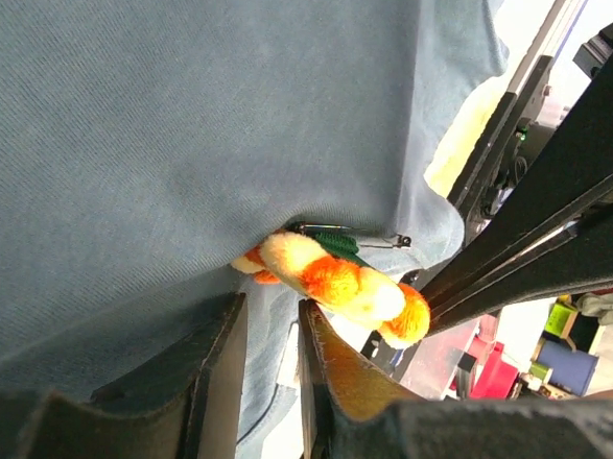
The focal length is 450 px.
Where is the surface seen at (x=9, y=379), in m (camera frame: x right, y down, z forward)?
(-0.062, 0.031, 0.091)

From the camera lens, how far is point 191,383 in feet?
0.268

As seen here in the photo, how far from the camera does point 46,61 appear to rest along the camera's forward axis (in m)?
0.075

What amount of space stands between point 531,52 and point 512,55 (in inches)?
2.70

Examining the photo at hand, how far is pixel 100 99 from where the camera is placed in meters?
0.086

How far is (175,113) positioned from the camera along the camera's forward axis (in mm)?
102

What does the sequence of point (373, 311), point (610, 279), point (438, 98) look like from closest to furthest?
point (610, 279) < point (373, 311) < point (438, 98)

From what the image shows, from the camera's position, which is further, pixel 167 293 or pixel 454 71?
pixel 454 71

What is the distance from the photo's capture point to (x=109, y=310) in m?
0.105

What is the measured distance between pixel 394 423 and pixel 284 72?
109 mm

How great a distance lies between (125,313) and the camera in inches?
4.35

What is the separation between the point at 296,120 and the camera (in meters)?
0.141

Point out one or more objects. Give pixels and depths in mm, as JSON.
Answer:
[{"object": "brooch", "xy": [332, 275], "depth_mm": 117}]

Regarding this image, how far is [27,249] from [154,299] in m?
0.038

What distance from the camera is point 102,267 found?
0.099m

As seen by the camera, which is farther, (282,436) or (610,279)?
(282,436)

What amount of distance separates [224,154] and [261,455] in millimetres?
163

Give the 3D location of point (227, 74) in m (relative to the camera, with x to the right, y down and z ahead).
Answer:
(-0.020, -0.038, 0.111)
